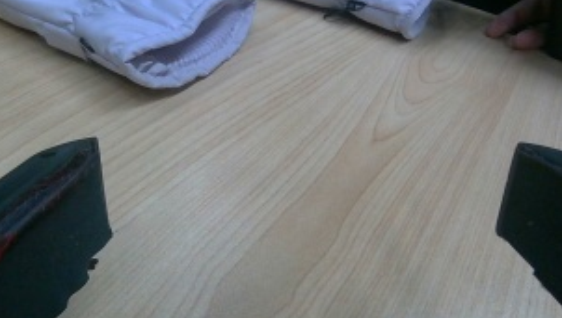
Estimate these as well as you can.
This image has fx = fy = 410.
Looking at the spot at pixel 337,300 and the spot at pixel 23,38, the one further back is the spot at pixel 23,38.
The spot at pixel 460,53 and the spot at pixel 268,88 are 15.6 cm apart.
In camera coordinates, the spot at pixel 508,305 has a depth of 14.6 cm.
